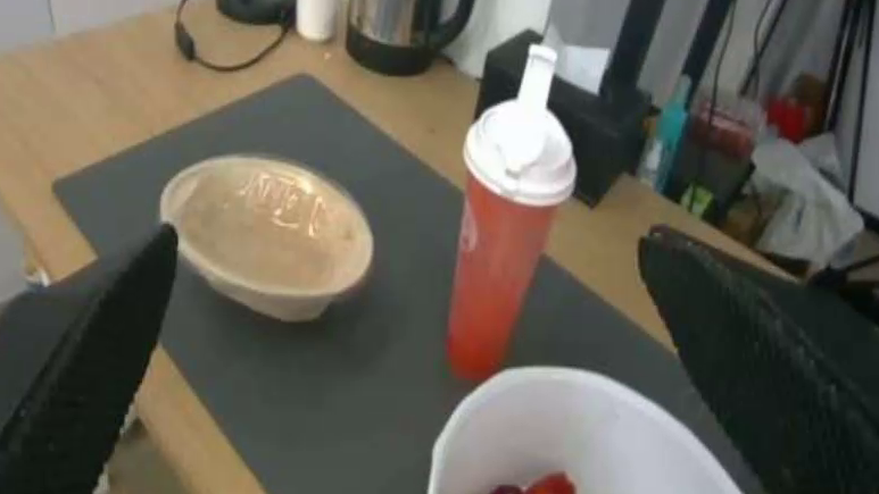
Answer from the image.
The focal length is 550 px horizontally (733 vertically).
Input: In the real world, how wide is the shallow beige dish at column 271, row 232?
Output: 14.8 centimeters.
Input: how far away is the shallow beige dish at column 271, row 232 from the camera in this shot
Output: 58.7 centimeters.
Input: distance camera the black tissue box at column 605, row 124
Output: 69.7 centimeters.
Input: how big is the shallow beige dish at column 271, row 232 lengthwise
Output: 21.2 centimeters.
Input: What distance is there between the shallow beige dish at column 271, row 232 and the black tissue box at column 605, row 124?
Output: 43.2 centimeters.
